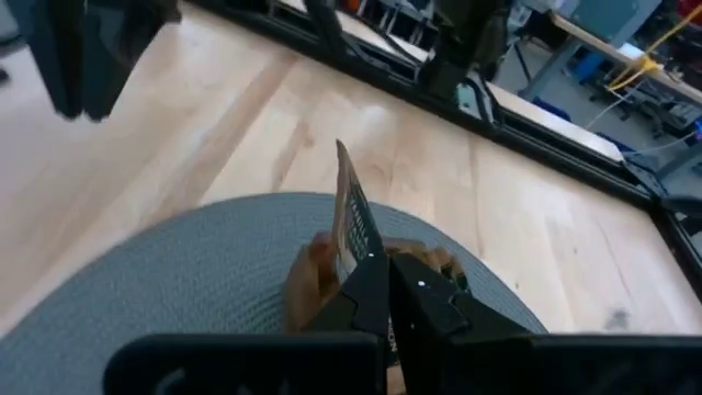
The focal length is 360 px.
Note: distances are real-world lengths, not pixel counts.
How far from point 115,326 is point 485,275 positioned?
0.264m

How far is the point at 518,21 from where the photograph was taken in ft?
5.297

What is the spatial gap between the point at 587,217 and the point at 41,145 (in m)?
0.535

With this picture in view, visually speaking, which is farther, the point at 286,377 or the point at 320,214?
the point at 320,214

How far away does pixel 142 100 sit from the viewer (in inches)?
11.39

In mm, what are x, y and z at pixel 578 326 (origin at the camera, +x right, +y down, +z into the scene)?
(198, 110, 310)

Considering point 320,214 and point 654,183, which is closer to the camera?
point 320,214

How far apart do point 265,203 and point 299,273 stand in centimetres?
9.2

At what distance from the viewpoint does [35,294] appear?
0.180 m

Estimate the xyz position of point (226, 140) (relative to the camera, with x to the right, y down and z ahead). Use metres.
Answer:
(-0.105, -0.050, 0.296)

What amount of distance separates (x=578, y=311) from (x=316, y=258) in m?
0.274

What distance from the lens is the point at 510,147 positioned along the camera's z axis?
0.466 meters

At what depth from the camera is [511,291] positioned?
1.008 ft

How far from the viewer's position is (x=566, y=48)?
183.0 cm

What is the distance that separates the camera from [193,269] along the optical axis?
8.46 inches

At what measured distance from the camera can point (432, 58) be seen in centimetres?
42.6

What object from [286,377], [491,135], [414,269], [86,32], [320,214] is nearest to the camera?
[286,377]
